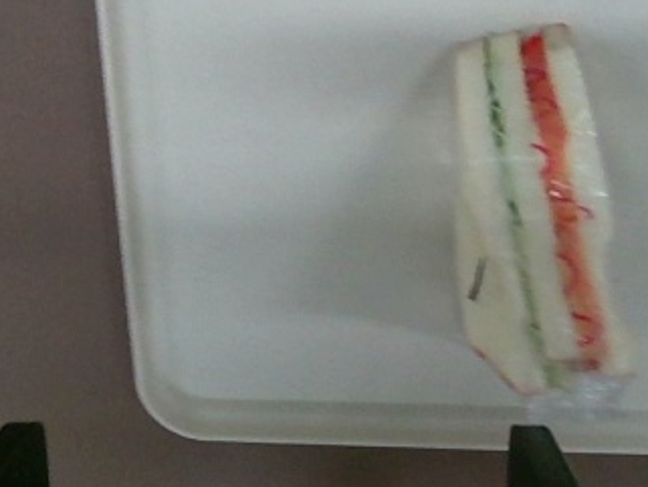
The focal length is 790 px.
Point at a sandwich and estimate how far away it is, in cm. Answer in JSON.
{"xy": [540, 213], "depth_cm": 28.8}
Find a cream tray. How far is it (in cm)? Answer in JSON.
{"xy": [279, 134], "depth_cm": 35.6}
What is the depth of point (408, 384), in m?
0.399
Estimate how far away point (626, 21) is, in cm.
33.0
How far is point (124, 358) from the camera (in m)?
0.404
